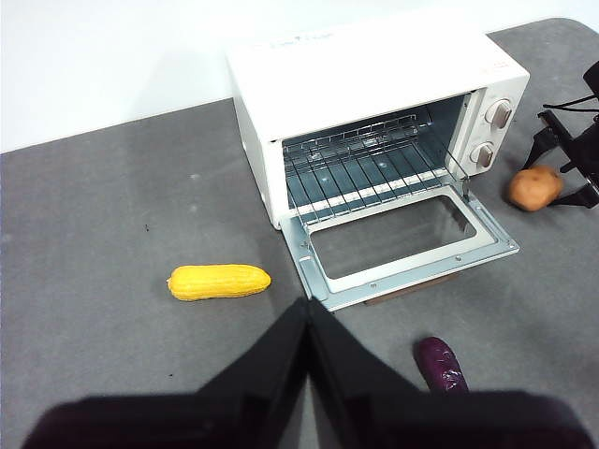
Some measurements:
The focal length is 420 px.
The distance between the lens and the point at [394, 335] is 0.550 m.
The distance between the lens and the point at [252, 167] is 0.689 m.
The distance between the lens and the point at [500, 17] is 0.969 m.
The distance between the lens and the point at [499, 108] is 0.566 m.
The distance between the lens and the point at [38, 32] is 0.670 m.
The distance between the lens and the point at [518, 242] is 0.631 m.
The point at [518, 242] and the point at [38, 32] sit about 0.807 m from each other.
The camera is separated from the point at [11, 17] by 0.640 m.
